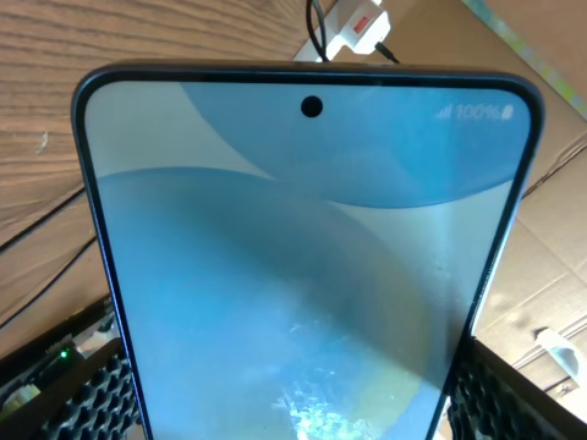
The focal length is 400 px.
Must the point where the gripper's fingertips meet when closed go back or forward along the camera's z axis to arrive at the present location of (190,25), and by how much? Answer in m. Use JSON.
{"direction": "forward", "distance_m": 0.150}

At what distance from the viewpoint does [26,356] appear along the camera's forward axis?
46.2 cm

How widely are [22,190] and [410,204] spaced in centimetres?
25.0

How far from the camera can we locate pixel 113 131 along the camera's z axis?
6.1 centimetres

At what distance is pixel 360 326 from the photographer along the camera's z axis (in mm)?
83

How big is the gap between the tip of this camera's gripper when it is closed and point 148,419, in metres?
0.04

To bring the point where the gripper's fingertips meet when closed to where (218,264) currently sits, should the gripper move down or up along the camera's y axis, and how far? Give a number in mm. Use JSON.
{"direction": "up", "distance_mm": 25}

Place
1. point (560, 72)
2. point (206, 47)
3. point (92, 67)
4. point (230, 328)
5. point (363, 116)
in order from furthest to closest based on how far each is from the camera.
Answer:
point (560, 72)
point (206, 47)
point (92, 67)
point (230, 328)
point (363, 116)

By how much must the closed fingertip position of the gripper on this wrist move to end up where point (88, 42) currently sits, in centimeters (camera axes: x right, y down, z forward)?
(-9.6, -12.1, 9.4)

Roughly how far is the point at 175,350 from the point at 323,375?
0.108 ft

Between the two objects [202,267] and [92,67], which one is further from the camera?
[92,67]

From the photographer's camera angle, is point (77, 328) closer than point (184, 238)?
No

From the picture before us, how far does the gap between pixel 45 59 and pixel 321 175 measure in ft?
0.57

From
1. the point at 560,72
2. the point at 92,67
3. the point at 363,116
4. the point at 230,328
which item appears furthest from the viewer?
the point at 560,72

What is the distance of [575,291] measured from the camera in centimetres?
88.6

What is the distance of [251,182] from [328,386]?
0.05 meters

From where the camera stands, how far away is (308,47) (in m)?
0.45

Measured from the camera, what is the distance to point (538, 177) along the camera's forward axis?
2.801 feet

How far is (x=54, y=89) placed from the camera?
0.19 meters

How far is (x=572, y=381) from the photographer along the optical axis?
0.91 metres

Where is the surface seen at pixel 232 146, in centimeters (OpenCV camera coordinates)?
(-1.0, -1.2, 6.3)

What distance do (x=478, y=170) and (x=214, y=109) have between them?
0.144ft

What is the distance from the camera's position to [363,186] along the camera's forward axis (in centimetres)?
6.7

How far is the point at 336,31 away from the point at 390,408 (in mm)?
417

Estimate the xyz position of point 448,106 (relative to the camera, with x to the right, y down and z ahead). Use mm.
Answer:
(24, -17, 61)

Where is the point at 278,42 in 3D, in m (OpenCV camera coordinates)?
(-0.015, -0.171, 0.380)
